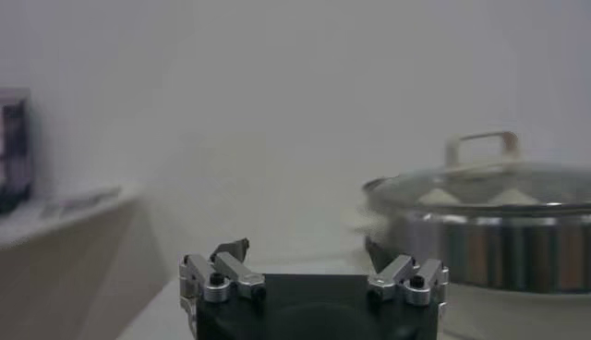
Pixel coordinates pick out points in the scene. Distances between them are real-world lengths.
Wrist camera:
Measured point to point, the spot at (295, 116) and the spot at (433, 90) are 276mm apart.
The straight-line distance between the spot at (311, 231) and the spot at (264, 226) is 103mm.
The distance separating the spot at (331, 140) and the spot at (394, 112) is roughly 138mm.
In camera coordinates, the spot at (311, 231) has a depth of 655mm.
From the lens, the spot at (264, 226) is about 663mm away.
